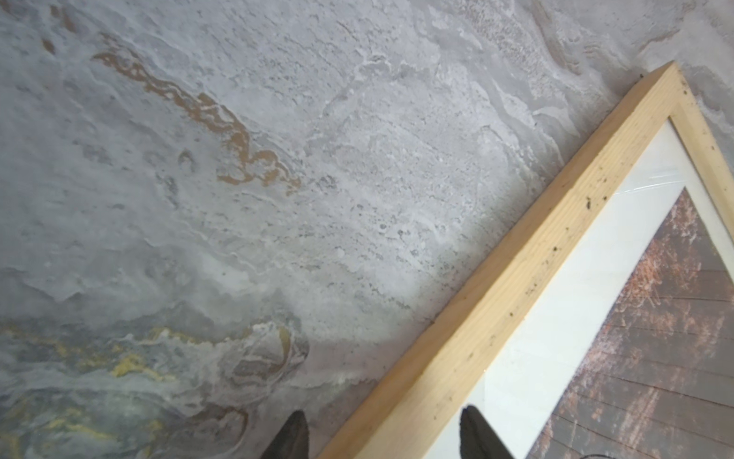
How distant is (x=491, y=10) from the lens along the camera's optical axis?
17.3cm

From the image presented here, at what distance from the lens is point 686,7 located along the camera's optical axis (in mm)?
255

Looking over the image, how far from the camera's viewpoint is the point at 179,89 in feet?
0.375

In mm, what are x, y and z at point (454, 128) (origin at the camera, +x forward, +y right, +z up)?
(152, 43, 45)

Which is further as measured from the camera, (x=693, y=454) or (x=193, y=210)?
(x=693, y=454)

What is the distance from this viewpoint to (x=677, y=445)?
0.541 ft

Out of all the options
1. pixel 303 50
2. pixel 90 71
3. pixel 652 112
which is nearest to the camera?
pixel 90 71

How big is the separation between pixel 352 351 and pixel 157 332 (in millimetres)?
64

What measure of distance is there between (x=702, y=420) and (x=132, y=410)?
29.3cm

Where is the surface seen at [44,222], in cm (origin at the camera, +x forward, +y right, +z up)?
(9.6, -9.3, 0.2)

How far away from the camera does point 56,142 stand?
100mm

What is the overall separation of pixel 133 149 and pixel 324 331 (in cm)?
8.5

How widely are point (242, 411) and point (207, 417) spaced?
0.010 metres

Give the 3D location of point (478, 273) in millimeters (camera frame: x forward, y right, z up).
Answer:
(139, 51, -19)

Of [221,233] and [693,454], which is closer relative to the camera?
[221,233]

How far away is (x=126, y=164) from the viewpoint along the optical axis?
105mm

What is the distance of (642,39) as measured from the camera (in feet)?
0.734

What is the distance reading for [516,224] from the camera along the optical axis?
0.500 feet

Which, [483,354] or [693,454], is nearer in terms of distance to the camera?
[483,354]

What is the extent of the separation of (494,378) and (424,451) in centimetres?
4.3

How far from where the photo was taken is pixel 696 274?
19.0cm

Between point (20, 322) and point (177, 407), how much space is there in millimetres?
47

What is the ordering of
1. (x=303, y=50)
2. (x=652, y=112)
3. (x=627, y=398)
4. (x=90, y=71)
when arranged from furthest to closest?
(x=652, y=112), (x=627, y=398), (x=303, y=50), (x=90, y=71)
